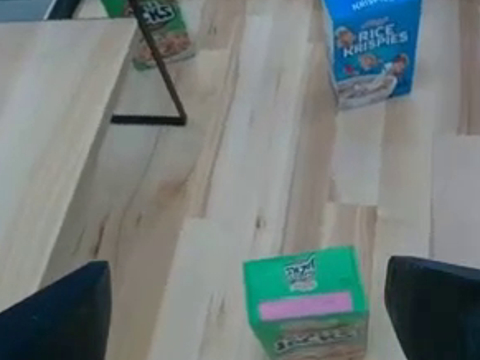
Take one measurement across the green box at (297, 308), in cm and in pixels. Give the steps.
Real size ≈ 7.0 cm
Edge pixels: (250, 316), (365, 297)
Size in pixels = sqrt((365 - 250)^2 + (316 - 297)^2) = 117 px
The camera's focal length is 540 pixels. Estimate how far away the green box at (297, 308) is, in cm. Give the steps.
Distance from the camera = focal length * real size / size in pixels = 540 * 7.0 / 117 = 32.3 cm
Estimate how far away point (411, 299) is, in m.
0.094
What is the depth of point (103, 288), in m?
0.101
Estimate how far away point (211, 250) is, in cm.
49.3
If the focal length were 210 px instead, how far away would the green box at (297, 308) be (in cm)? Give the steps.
Distance from the camera = focal length * real size / size in pixels = 210 * 7.0 / 117 = 12.6 cm
